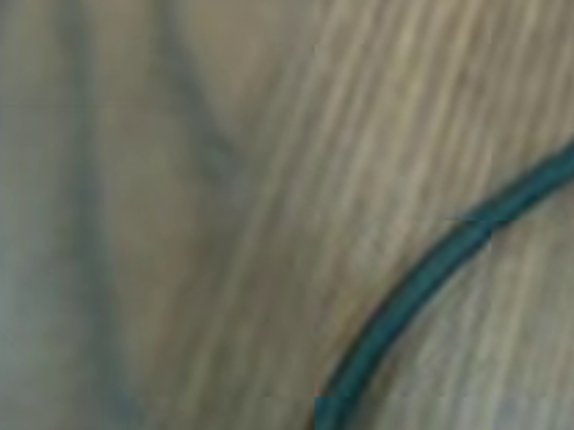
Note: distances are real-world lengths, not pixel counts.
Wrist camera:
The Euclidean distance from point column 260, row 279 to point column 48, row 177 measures 2.9 centimetres.
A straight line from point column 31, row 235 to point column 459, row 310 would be 5.4 centimetres long.
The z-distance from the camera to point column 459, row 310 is 11.4 centimetres.
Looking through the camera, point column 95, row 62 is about 11.6 centimetres away.
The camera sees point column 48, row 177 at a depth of 11.1 centimetres.
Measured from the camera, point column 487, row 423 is 11.0 centimetres away.
